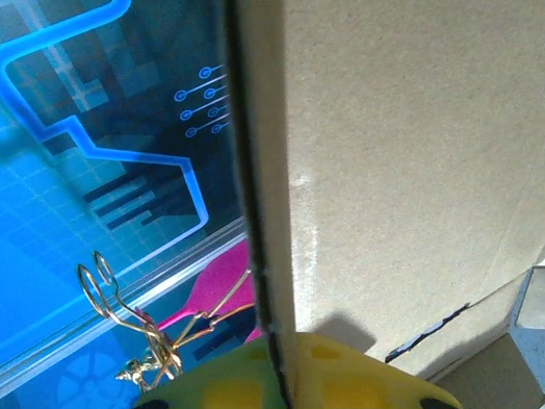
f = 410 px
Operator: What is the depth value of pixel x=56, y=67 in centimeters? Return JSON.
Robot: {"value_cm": 40.1}
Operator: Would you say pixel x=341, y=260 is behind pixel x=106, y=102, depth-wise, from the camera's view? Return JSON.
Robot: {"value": false}
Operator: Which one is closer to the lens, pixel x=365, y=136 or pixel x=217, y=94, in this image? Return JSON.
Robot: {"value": "pixel x=365, y=136"}
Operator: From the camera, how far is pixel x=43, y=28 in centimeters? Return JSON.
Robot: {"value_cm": 36.7}
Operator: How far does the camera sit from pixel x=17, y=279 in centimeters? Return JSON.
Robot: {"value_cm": 60.5}
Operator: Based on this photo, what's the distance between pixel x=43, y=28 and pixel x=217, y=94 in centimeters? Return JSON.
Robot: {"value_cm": 23.2}
